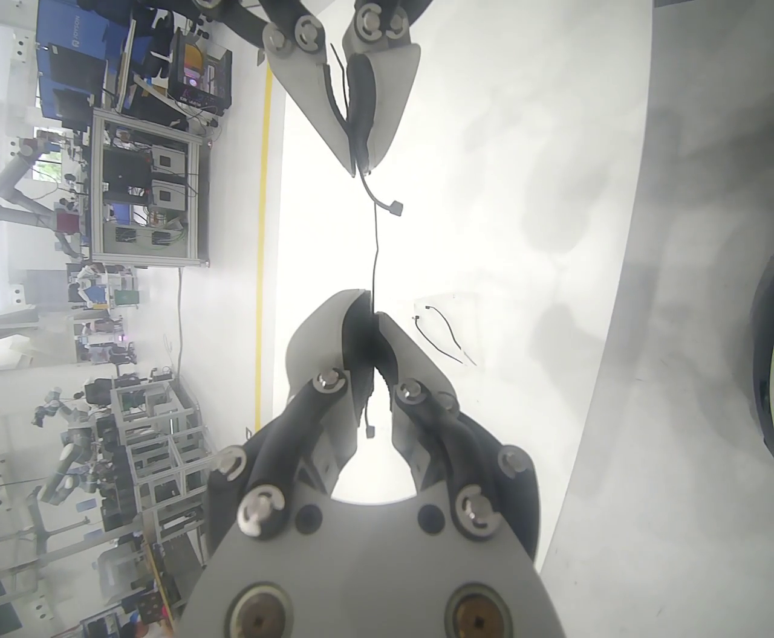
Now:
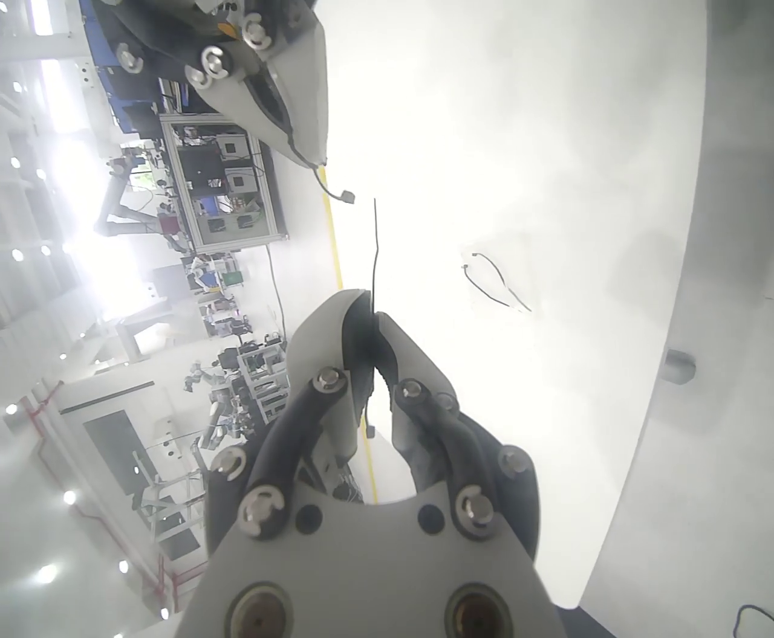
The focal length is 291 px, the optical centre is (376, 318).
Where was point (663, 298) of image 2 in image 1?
[590, 363]
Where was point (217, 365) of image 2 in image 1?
[82, 397]
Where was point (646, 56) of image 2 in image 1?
[592, 172]
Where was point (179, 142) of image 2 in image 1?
[106, 141]
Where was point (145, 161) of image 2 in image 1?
[60, 149]
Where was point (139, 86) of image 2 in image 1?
[81, 74]
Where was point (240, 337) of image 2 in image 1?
[119, 367]
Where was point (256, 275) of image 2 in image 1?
[157, 299]
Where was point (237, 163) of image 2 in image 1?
[169, 178]
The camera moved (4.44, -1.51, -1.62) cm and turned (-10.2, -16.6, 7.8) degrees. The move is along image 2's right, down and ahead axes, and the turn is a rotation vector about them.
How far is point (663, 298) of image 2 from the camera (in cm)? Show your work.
Match in image 1: (590, 363)
Lens distortion: too large to triangulate
Depth ≈ 20.8 cm
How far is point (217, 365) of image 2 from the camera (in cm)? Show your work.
Match in image 1: (82, 397)
Lens distortion: too large to triangulate
Depth ≈ 540.5 cm
